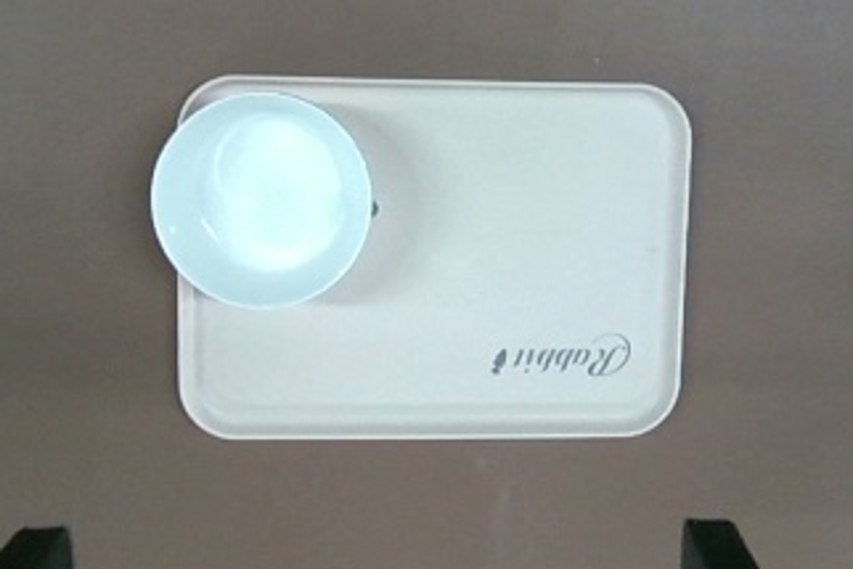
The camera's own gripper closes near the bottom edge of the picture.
**Question:** How far forward along the gripper's pointing direction does the bowl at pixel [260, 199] sit relative to the gripper's fingertips (mm)? A rough figure will do.
**Answer:** 432 millimeters

**Question:** So is the bowl left of the fingers, or right of them?
**Answer:** left

